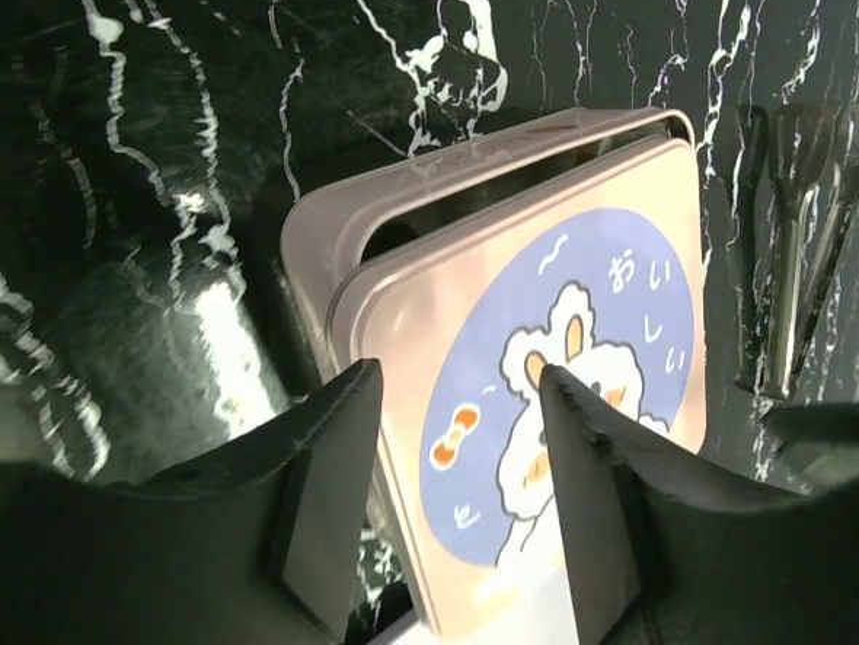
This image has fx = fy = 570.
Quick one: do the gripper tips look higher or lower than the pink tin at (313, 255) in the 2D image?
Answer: Lower.
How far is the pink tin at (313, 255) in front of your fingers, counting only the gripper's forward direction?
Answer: 4.8 centimeters.
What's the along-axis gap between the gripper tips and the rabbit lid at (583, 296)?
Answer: 6.5 centimeters.
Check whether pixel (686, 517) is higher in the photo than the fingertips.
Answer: No.
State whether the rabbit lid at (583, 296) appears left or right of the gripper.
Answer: Right.
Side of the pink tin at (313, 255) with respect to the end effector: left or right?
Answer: Left.
